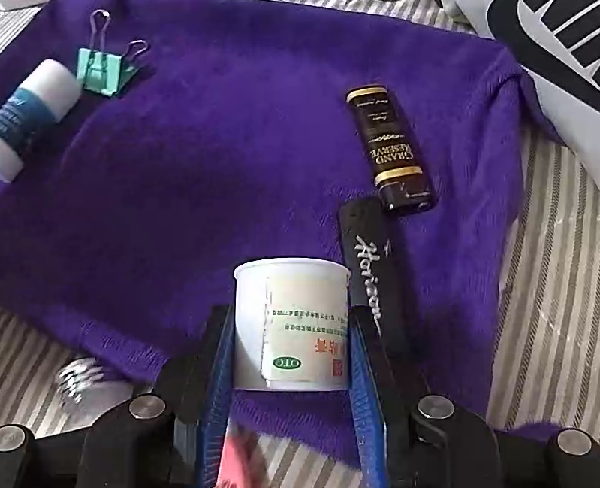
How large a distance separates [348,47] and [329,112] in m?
0.041

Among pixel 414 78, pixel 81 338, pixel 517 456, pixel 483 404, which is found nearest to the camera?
pixel 517 456

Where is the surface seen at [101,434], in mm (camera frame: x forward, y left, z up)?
(70, 34, -34)

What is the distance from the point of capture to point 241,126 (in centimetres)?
24.6

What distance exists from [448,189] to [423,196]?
18 mm

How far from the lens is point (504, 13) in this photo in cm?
20.5

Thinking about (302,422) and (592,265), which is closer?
(302,422)

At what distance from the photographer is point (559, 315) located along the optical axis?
0.614ft

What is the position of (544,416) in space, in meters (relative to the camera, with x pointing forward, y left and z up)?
(0.167, -0.103, -0.075)

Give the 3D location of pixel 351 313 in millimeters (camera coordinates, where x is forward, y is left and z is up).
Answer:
(117, -13, -18)

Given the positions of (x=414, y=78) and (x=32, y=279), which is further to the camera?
(x=414, y=78)

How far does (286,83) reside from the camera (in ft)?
0.843

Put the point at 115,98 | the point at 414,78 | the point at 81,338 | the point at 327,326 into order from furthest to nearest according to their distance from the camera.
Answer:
the point at 115,98
the point at 414,78
the point at 81,338
the point at 327,326

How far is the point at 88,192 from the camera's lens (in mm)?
234

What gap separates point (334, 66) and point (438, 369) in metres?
0.176

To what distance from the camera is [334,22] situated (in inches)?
9.39

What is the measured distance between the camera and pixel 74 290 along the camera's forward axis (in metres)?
0.208

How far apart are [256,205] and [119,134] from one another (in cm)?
10.1

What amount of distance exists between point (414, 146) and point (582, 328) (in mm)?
123

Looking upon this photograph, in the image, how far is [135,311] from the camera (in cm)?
20.1

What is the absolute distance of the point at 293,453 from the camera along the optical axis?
172 mm

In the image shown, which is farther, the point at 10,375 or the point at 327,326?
the point at 10,375

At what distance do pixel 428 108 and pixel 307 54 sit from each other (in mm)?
79
